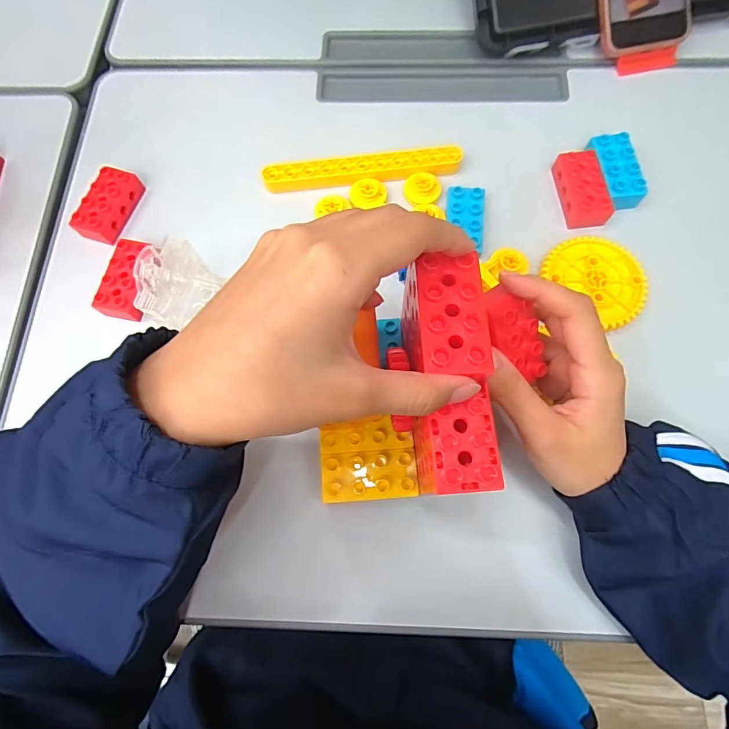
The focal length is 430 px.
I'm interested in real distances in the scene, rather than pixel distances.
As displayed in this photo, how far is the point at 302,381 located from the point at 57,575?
0.478 feet

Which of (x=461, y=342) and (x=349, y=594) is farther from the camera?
(x=349, y=594)

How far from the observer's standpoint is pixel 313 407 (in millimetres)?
167

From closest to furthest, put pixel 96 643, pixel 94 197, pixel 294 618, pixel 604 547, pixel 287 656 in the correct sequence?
pixel 96 643 < pixel 604 547 < pixel 294 618 < pixel 94 197 < pixel 287 656

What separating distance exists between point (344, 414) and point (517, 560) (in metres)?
0.20

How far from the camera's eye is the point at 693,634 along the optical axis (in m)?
0.24

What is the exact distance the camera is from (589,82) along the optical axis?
417 mm

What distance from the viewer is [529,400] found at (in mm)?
240

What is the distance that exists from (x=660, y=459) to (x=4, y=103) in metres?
0.61

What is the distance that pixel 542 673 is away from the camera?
1.259ft

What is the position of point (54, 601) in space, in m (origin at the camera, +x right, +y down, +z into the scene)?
(-0.139, 0.106, 0.194)

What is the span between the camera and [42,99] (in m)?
0.42

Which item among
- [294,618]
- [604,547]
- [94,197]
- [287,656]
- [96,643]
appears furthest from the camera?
[287,656]

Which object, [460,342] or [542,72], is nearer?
[460,342]

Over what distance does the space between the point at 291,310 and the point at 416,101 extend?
376 millimetres

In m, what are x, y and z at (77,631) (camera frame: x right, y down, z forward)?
(-0.129, 0.120, 0.195)

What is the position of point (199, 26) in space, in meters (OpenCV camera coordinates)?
(-0.187, -0.384, 0.491)

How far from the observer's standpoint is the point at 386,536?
30.2 cm

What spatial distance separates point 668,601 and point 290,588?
23.2 cm

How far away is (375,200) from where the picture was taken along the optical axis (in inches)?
14.69

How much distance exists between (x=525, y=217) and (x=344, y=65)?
24.3 centimetres

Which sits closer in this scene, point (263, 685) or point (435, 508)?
point (435, 508)

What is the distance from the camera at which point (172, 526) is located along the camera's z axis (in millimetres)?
173
